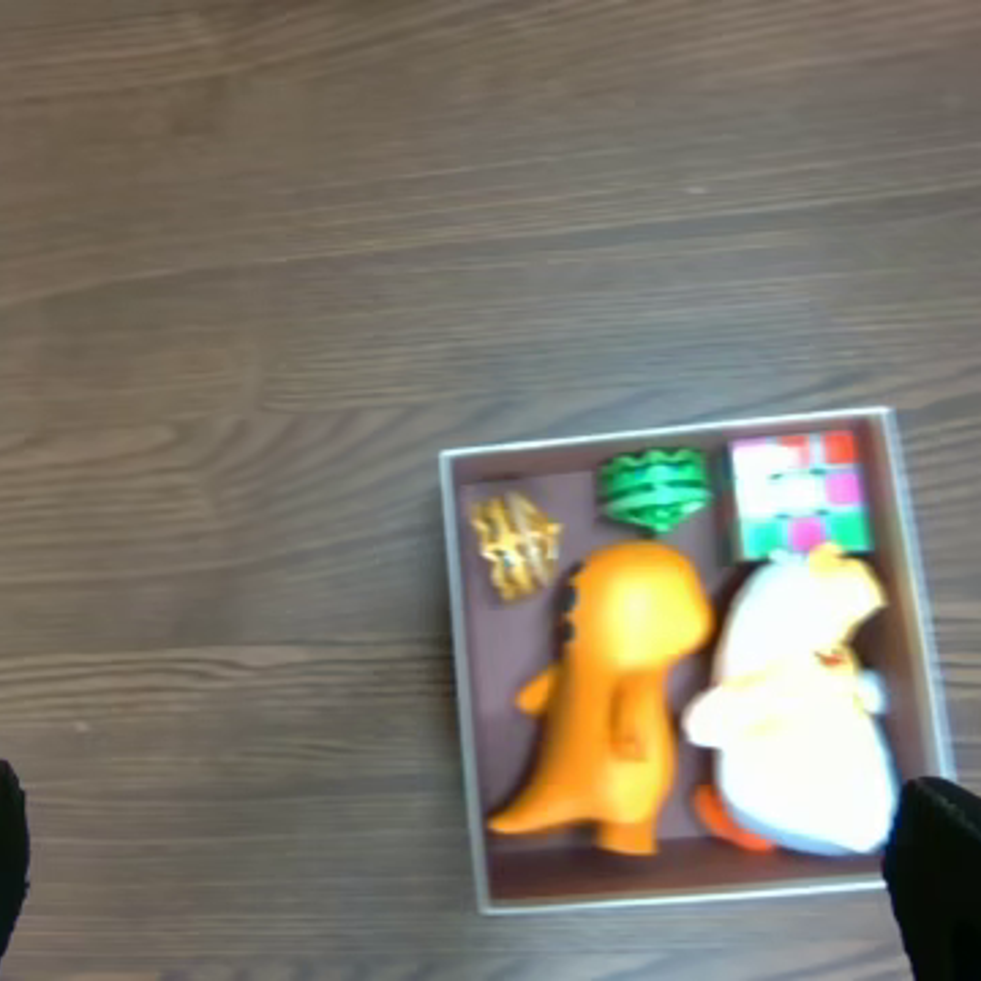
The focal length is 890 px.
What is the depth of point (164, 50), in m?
0.518
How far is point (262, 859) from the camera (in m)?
0.450
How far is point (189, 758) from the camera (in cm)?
46.0
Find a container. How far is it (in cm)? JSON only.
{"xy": [505, 647], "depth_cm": 45.6}
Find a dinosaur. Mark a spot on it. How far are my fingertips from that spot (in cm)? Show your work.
Where the fingertips would meet: pixel (453, 807), depth ≈ 9.5 cm
Dinosaur: pixel (600, 696), depth ≈ 39.1 cm
Forward = object depth − fingertip depth = 39.1 − 9.5 = 29.6 cm
Right of the fingertips ≈ 6.2 cm
Down from the fingertips ≈ 5.6 cm
Distance = √(forward² + right² + down²) = √(29.6² + 6.2² + 5.6²) = 30.8 cm
